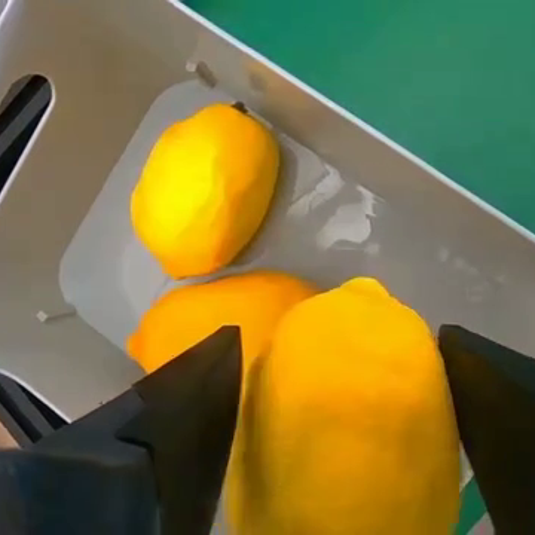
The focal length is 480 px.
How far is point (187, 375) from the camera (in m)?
0.080
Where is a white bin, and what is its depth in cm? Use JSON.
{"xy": [373, 217], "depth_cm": 20.5}
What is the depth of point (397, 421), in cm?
8.6
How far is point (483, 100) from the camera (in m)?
0.195
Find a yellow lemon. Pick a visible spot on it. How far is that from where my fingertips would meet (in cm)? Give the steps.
Where the fingertips would meet: at (341, 357), depth ≈ 11.0 cm
Yellow lemon: at (201, 195), depth ≈ 17.6 cm
Forward = object depth - fingertip depth = 17.6 - 11.0 = 6.6 cm
Right of the fingertips ≈ -4.5 cm
Down from the fingertips ≈ -4.7 cm
Distance = √(forward² + right² + down²) = √(6.6² + (-4.5)² + (-4.7)²) = 9.3 cm
